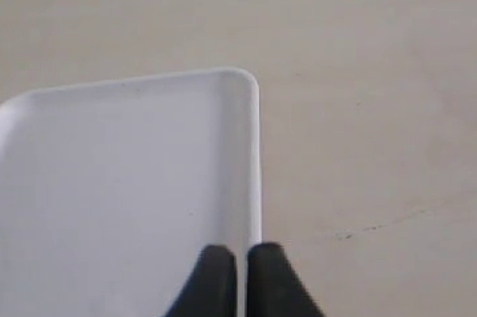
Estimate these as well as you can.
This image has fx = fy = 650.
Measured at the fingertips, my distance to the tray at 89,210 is 11.8 inches.
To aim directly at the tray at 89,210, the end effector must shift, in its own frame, down.
